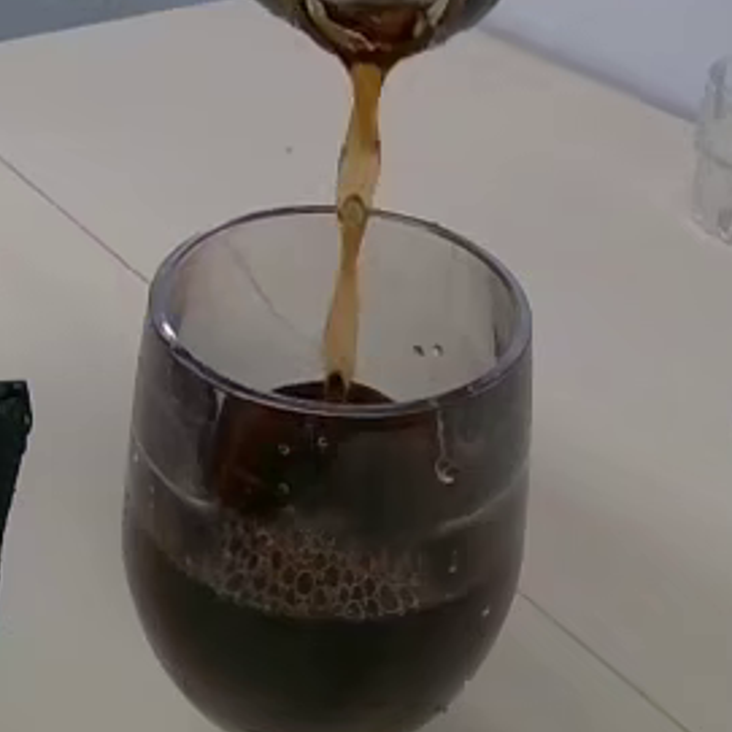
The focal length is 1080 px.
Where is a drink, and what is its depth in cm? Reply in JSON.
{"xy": [322, 611], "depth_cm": 16.1}
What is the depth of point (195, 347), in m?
0.180
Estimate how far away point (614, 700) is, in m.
0.310
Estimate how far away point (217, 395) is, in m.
0.151
